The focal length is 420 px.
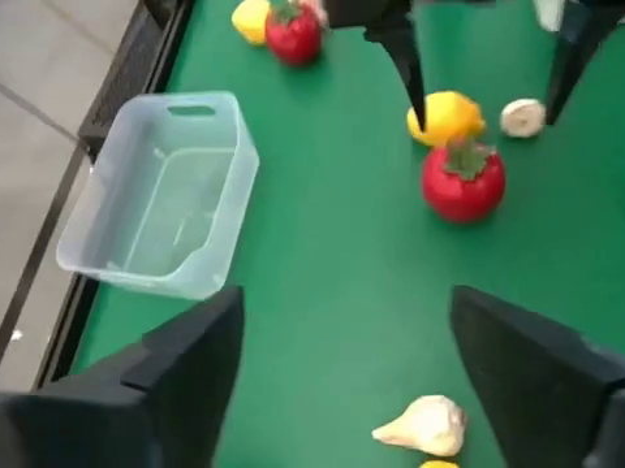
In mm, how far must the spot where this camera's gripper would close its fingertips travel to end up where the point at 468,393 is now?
256

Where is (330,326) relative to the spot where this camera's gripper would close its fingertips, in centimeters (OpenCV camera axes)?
(0.5, 6.1, 25.9)

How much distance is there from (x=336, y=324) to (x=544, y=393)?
302 millimetres

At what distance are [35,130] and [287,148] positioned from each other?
85.48 inches

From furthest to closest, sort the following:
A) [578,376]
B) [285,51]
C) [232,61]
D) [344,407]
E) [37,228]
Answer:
1. [37,228]
2. [232,61]
3. [285,51]
4. [344,407]
5. [578,376]

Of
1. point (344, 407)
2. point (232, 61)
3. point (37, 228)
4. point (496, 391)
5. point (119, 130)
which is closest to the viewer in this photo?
point (496, 391)

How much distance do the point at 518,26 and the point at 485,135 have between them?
6.02 inches

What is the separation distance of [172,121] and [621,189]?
44.2 cm

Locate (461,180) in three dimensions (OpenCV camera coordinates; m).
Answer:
(0.117, -0.042, 0.332)

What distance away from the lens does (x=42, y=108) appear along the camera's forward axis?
2.186 metres

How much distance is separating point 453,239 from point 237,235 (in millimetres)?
211

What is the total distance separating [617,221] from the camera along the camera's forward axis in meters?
0.344

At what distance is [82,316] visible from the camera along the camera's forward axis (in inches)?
17.27

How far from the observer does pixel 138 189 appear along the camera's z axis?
477 millimetres

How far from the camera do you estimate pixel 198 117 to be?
0.457m

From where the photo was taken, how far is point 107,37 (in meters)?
2.330

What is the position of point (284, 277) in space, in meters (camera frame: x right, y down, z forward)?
(-0.027, 0.042, 0.402)

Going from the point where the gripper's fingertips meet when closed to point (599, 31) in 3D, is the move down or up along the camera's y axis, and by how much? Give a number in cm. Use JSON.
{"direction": "up", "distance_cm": 12.9}

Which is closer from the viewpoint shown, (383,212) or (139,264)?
(383,212)

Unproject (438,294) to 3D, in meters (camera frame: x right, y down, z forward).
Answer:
(0.106, 0.051, 0.357)

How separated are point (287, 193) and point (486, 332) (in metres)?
0.365

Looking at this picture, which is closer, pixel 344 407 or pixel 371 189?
pixel 344 407

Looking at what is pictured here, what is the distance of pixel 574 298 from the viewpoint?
327mm

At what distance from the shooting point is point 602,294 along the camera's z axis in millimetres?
323

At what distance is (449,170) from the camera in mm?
333

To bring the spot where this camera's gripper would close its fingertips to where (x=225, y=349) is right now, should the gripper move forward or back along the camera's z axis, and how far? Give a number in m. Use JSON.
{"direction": "back", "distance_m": 0.019}

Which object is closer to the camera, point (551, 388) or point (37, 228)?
point (551, 388)
